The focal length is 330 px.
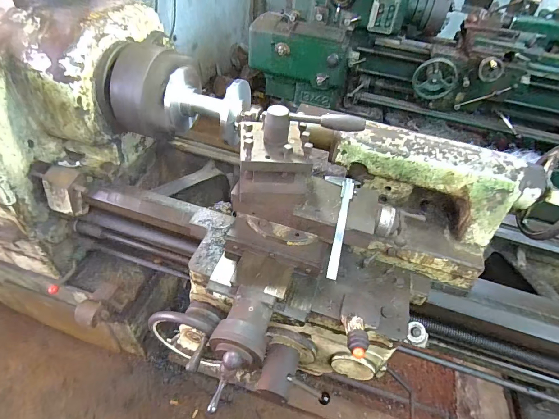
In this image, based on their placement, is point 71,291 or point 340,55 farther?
point 340,55

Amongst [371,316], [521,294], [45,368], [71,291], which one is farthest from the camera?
[45,368]

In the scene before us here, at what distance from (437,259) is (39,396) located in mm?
1569

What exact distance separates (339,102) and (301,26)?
515 mm

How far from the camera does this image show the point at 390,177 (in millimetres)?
773

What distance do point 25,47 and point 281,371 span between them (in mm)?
908

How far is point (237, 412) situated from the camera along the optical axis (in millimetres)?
1321

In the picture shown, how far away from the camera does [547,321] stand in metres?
0.753

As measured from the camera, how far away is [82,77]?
746 millimetres

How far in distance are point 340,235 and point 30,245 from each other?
912mm

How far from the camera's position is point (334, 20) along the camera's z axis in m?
1.884

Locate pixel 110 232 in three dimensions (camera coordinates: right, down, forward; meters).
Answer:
(-0.531, 0.072, 1.032)

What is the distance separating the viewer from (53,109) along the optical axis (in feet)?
2.566

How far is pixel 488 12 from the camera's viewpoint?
69.35 inches

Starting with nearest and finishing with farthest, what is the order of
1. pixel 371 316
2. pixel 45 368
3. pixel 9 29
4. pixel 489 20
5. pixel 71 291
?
1. pixel 371 316
2. pixel 9 29
3. pixel 71 291
4. pixel 45 368
5. pixel 489 20

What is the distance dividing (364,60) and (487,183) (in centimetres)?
155.5

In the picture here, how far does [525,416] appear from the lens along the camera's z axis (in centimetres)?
102.2

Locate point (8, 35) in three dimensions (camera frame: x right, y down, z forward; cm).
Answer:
(-60.1, -38.5, 72.8)

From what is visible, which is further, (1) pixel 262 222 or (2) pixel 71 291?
(2) pixel 71 291

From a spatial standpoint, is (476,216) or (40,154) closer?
(476,216)

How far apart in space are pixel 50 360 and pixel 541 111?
3009 mm

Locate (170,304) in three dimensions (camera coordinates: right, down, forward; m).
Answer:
(-0.465, 0.407, 1.402)

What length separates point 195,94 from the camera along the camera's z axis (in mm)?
834
